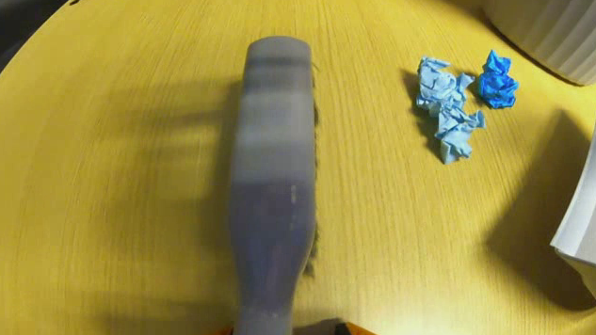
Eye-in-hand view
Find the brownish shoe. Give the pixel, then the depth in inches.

This photo doesn't show any brownish shoe.

Where in the image do you see a desk, and how far from the camera (in inches)?

[84, 212], 6.1 inches

